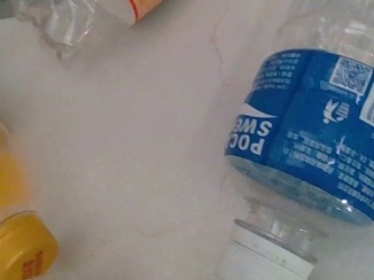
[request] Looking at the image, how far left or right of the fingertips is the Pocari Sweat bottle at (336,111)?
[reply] Right: 59 mm
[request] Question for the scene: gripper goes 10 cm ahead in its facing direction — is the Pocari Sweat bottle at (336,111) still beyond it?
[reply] Nope
